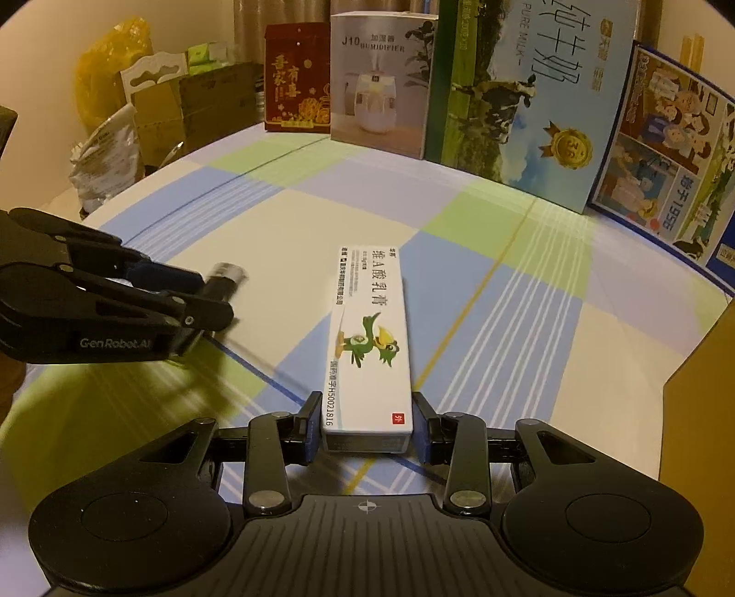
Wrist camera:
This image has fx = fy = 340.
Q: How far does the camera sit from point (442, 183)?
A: about 0.341 metres
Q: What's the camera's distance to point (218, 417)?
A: about 0.159 metres
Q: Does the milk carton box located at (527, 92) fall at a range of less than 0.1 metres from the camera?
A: nope
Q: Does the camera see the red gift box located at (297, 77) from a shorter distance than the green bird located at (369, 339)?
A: nope
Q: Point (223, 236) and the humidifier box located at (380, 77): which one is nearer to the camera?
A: point (223, 236)
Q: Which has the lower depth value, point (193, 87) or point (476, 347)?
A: point (476, 347)
